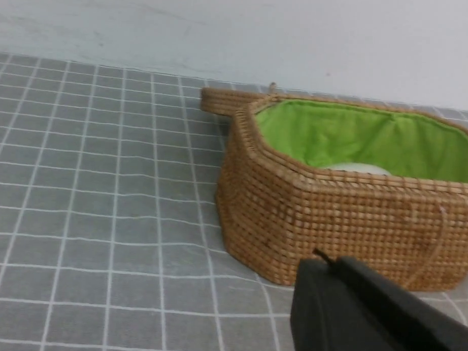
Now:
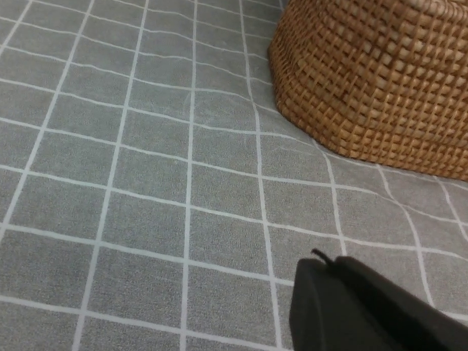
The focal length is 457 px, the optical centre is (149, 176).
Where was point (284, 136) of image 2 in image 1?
[232, 275]
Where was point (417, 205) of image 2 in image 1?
hidden
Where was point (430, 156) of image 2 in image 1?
hidden
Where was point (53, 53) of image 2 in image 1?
[51, 232]
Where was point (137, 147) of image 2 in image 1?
[122, 305]
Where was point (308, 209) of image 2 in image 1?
[254, 337]
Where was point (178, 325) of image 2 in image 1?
out of view
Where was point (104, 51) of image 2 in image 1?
[90, 221]
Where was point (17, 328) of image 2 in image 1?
out of view
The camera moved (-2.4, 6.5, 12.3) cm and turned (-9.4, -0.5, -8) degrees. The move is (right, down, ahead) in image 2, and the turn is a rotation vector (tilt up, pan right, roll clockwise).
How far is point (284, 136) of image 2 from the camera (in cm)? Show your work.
In image 1: (232, 275)
Lens distortion: small
Without the rotation = (232, 275) rotated by (9.4, 0.5, 8) degrees = (225, 209)
Parallax in y = 209 - 136 = 73 px
Pixels from centre = 209 - 176 = 33 px
Depth = (focal length * move down - pixels from centre * move ahead) / parallax = (457 * 6.5 - 33 * 12.3) / 73 = (2970.5 - 405.9) / 73 = 2564.6 / 73 = 35.1 cm
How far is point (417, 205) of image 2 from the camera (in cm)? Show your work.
In image 1: hidden, so can't triangulate
Depth by eye: about 33.0 cm
